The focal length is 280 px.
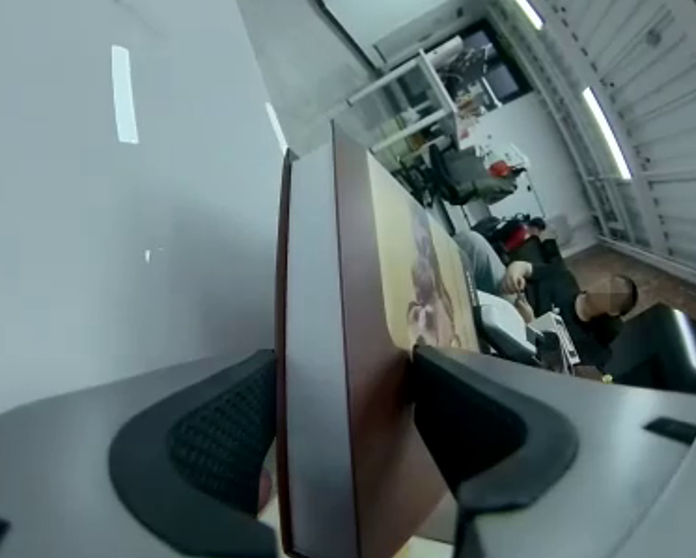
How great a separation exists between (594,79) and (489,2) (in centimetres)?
262.9

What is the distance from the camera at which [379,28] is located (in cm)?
347.0

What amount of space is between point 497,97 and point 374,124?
11.092 feet

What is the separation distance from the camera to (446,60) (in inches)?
70.96

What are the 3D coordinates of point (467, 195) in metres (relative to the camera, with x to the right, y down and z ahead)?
(1.075, -0.716, 2.353)

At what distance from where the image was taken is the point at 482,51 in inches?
69.60

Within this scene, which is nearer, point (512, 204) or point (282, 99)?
point (282, 99)

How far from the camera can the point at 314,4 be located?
2.601 m

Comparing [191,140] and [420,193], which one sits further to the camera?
[420,193]

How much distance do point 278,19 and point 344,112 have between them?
0.849 meters

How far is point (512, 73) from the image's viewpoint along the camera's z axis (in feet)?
12.841

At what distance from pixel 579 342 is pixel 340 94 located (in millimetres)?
2383

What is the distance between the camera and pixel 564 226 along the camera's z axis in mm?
4391

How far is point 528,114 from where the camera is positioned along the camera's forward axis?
397.8 cm

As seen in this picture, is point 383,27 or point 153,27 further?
point 383,27

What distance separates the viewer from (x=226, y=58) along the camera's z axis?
0.635ft

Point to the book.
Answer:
(321, 364)

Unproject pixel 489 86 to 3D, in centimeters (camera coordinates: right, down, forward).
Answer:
(270.3, -343.9, 416.3)
